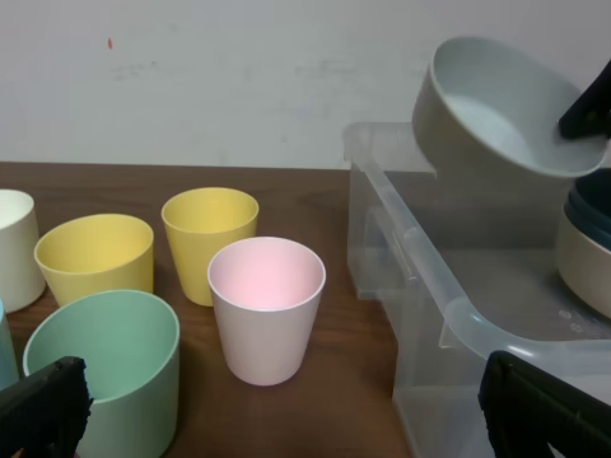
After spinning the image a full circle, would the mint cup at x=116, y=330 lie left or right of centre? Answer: left
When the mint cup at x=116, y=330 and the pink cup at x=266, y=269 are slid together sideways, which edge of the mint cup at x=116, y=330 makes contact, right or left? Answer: right
